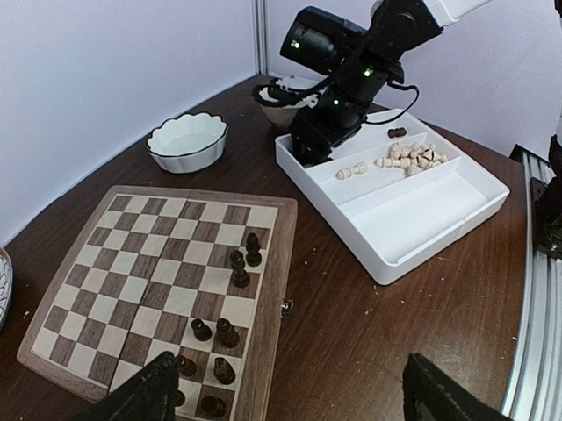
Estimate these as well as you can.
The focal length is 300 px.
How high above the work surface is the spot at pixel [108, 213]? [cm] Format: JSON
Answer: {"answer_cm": 2.6}
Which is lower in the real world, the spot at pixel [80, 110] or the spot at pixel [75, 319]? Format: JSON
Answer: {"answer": "spot at pixel [75, 319]"}
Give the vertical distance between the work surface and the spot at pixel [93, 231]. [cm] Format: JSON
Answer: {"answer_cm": 2.5}
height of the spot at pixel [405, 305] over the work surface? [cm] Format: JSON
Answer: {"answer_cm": 0.0}
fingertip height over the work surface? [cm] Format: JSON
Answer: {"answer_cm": 18.0}
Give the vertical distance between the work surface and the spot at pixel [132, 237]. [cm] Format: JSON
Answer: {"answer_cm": 2.6}
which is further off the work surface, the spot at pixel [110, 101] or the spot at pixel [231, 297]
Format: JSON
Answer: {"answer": "spot at pixel [110, 101]"}
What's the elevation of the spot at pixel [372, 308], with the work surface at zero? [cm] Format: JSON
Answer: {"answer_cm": 0.0}
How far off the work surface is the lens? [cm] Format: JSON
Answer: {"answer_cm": 28.5}
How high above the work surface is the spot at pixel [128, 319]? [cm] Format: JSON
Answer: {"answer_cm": 2.6}
